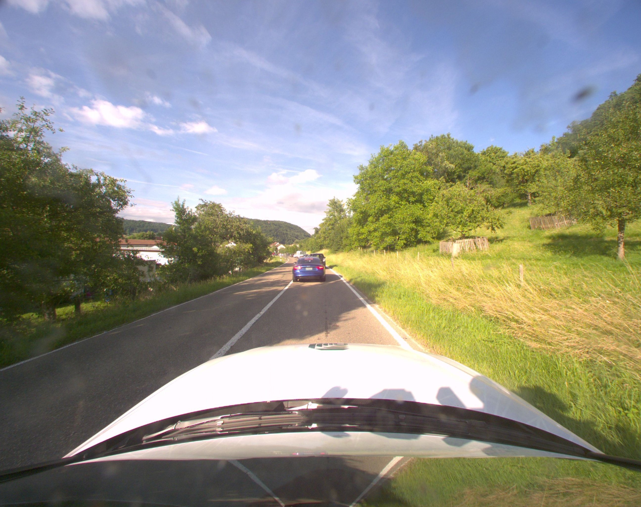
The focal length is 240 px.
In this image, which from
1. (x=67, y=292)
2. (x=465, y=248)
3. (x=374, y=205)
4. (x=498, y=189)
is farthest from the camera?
(x=498, y=189)

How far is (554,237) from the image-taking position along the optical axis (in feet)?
50.5

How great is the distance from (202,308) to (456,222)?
15.6 m

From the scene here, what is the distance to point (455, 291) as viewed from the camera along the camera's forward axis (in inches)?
272

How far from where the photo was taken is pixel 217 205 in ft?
92.0

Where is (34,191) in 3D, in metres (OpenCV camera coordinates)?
(-7.47, -1.53, 6.18)

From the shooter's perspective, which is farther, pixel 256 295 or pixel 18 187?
pixel 256 295

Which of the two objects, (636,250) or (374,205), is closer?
(636,250)

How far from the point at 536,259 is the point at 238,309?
41.2 feet

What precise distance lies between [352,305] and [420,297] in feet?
6.62

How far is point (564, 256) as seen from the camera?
10.2 meters

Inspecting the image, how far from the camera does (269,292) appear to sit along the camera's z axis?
9.83 metres

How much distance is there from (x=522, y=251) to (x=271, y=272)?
671 inches

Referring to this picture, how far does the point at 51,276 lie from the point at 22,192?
200 centimetres

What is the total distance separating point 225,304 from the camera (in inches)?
293

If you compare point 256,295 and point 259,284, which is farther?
point 259,284

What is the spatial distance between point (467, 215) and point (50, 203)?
19827mm

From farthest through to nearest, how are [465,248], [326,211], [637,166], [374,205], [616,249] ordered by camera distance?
[326,211], [374,205], [465,248], [616,249], [637,166]

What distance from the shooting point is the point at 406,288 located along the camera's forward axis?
28.8 ft

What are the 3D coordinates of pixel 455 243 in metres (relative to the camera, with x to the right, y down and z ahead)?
(8.43, -0.56, 15.49)

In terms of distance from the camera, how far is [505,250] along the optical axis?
12.6m

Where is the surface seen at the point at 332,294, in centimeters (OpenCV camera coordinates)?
(29, 157, 900)

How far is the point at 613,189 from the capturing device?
25.2 ft
